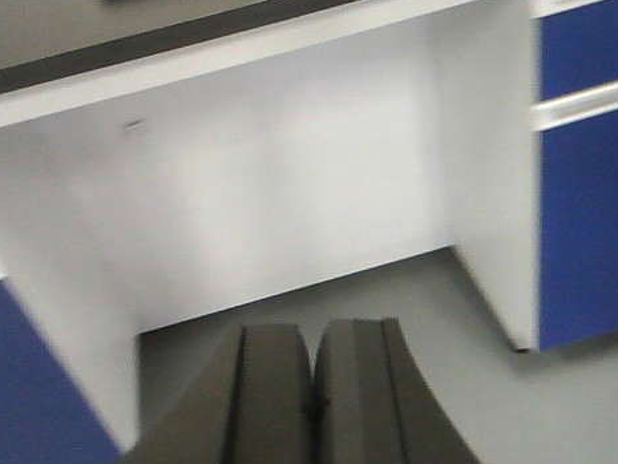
the surface at [65, 144] z distance from camera (centimeters) ... 106.2
viewer distance to the surface at [189, 129] (centimeters) ... 108.7
farther from camera (the surface at [116, 342] vs the surface at [45, 422]) ... surface at [116, 342]
Distance (the surface at [65, 144], the surface at [189, 129]) (centimeters) ... 19.9
the surface at [485, 391] z distance from camera (centimeters) ... 110.9
the surface at [614, 225] distance from lens (centimeters) ... 89.9
the surface at [487, 198] camera distance (centimeters) ... 103.2
